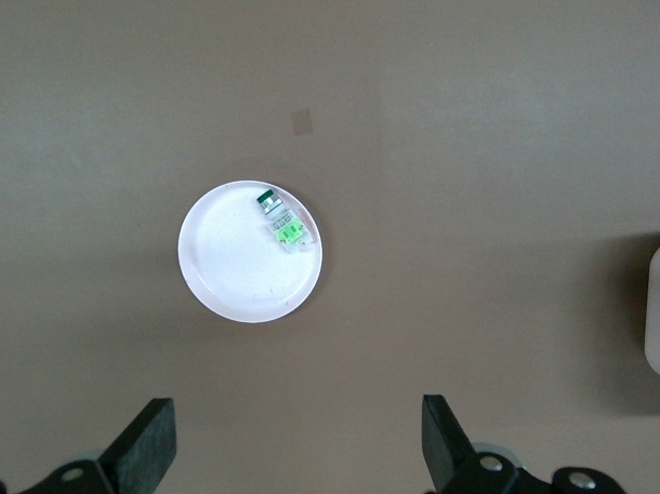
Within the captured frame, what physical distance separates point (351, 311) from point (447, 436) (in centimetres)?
44.9

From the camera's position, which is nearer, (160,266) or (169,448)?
(169,448)

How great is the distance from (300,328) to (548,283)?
33.7 centimetres

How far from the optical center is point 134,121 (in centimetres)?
53.1

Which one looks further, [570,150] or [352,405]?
[352,405]

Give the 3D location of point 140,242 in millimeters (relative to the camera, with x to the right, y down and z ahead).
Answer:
(-254, -6, 557)

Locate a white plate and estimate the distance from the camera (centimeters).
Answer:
(234,280), 56.1 centimeters

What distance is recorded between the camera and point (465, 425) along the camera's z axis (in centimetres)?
59.5

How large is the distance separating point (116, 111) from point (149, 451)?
0.513 m

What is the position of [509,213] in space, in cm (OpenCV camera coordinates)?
(23.2, -4.4, 54.2)

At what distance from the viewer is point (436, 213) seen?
0.544 m

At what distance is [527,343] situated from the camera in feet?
1.877

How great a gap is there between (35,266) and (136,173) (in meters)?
0.196

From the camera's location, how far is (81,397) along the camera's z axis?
0.597m

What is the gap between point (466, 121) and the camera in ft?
1.719

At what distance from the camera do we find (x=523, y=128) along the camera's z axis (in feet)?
1.719

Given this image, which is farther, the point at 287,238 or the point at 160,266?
the point at 160,266

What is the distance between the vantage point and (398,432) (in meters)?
0.598
